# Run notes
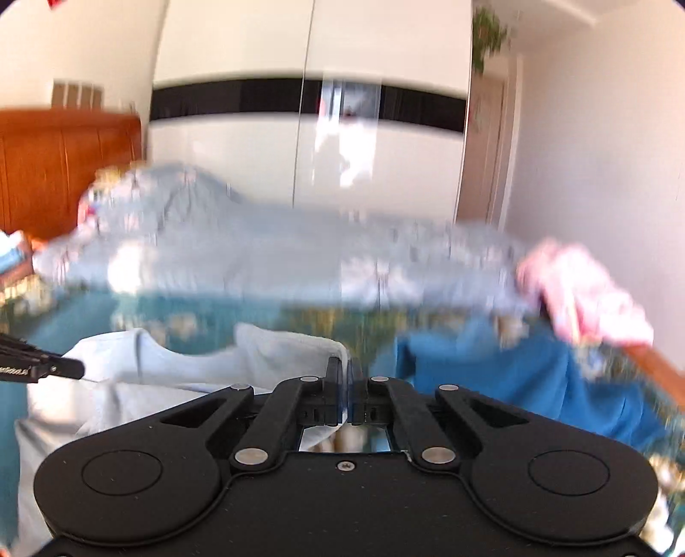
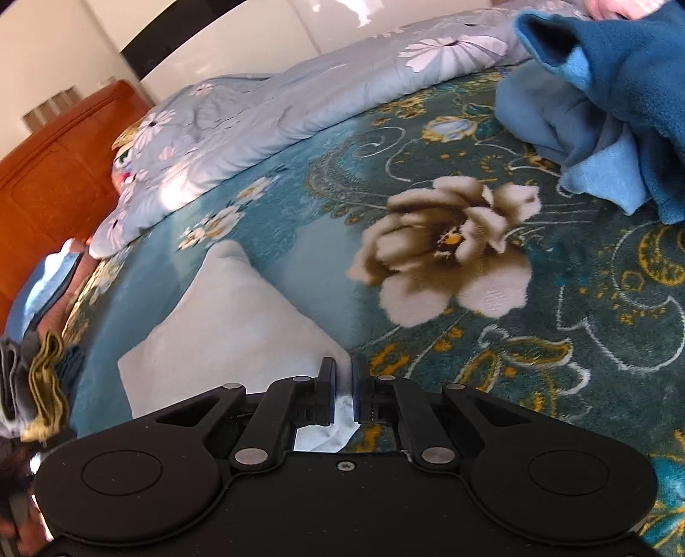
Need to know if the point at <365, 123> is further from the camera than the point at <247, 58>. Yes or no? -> No
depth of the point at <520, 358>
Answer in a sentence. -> The camera is 154mm from the point at <520, 358>.
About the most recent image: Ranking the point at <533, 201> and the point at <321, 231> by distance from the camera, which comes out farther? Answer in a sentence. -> The point at <321, 231> is the more distant one.
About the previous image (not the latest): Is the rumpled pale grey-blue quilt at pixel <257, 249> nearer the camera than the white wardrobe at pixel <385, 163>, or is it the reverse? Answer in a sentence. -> It looks like the rumpled pale grey-blue quilt is nearer.
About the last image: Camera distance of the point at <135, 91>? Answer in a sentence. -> Its depth is about 1289mm.
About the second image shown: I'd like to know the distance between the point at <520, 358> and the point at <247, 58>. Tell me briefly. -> ~1990mm
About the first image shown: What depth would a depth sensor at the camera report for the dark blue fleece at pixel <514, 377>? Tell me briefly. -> 271mm from the camera.
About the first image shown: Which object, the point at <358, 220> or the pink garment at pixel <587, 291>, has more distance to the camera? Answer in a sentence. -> The point at <358, 220> is deeper.
